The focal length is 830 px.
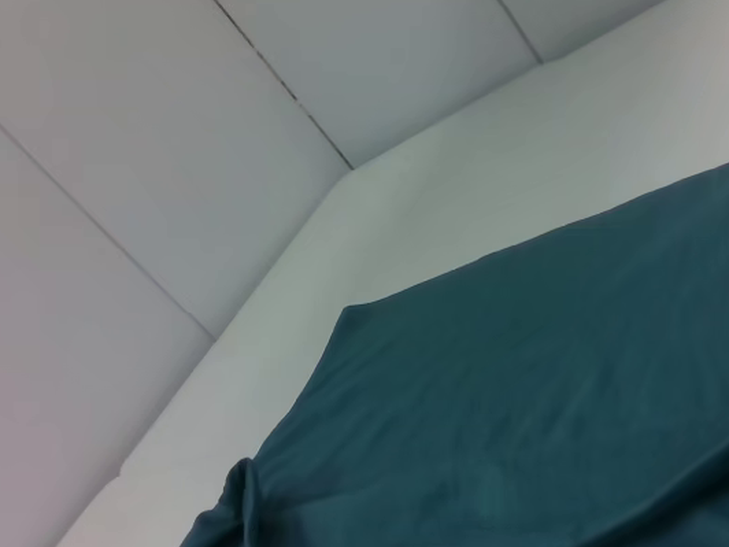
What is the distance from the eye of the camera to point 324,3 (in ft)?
3.71

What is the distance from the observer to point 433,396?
57.5cm

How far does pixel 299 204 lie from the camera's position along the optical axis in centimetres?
124.7

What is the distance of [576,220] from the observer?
0.64m

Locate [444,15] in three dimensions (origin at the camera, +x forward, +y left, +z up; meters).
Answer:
(1.056, -0.101, 0.324)

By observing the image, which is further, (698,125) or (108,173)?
(108,173)

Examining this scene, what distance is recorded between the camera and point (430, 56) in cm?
110.8

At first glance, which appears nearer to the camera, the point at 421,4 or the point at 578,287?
the point at 578,287

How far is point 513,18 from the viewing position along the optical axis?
1.01 metres

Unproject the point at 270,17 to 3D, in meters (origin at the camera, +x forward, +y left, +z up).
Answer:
(1.190, 0.131, 0.360)

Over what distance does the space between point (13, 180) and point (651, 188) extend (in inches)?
28.10

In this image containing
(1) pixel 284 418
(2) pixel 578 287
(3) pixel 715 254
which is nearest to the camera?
(3) pixel 715 254

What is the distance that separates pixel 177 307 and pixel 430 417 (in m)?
0.59

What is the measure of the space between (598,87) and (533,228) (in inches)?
9.41

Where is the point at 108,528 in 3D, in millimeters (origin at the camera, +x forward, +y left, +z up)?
(830, 251, -251)

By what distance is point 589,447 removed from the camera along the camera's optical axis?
16.62 inches

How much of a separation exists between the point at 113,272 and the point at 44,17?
31.5 cm

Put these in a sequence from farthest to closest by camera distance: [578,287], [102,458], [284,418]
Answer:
[102,458] > [284,418] > [578,287]

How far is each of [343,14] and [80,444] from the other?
0.64m

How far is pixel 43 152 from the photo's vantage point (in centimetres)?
100.2

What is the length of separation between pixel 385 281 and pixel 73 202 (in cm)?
42.5

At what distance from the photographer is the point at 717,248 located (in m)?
0.48

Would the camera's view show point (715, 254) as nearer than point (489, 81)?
Yes
